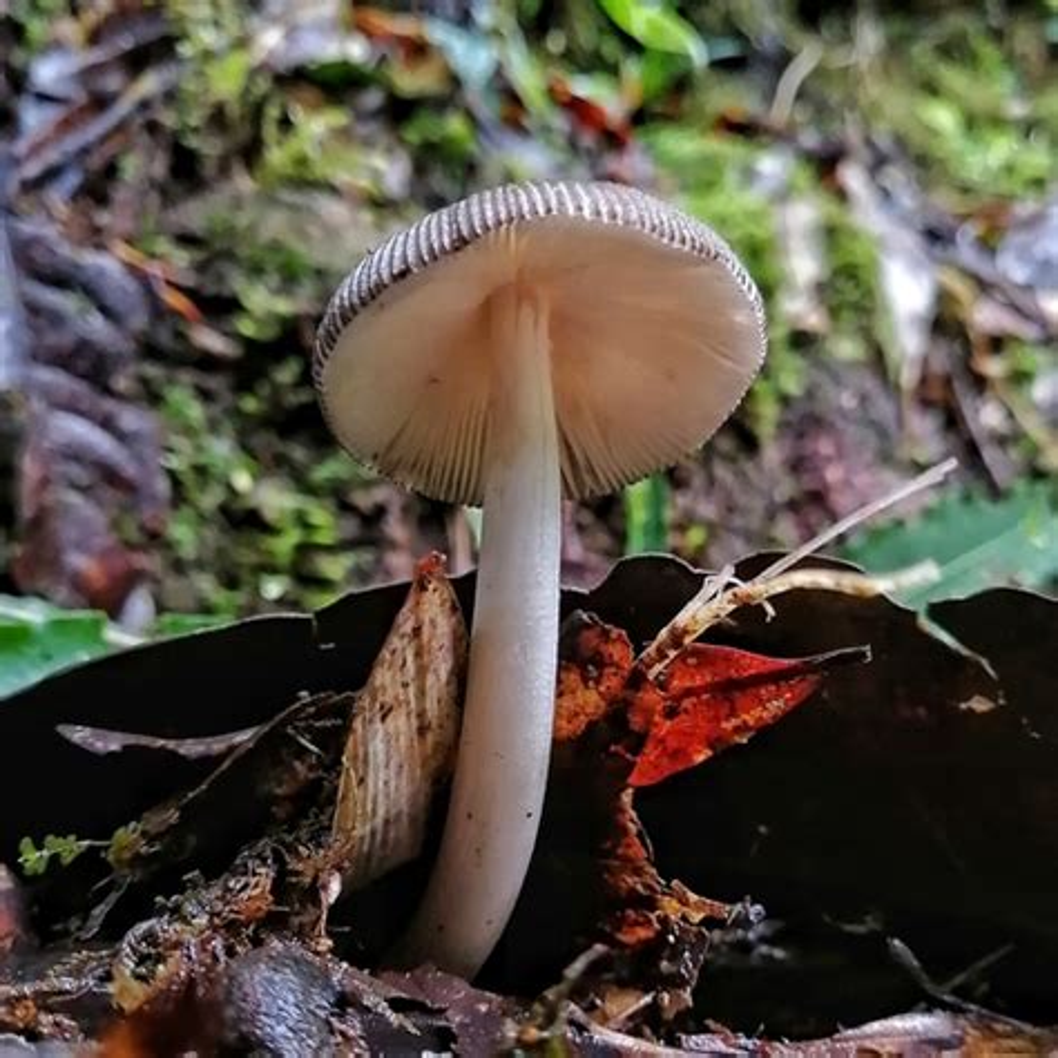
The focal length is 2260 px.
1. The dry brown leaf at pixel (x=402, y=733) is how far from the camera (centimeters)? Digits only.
25.6
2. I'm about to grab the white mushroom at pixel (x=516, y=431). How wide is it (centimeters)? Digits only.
4.4
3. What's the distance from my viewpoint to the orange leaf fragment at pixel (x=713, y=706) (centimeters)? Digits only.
25.8
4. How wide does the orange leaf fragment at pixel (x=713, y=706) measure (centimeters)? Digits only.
1.2
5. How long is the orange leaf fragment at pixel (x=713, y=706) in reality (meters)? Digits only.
0.027
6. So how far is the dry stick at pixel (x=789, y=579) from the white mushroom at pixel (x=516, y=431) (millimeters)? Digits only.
39
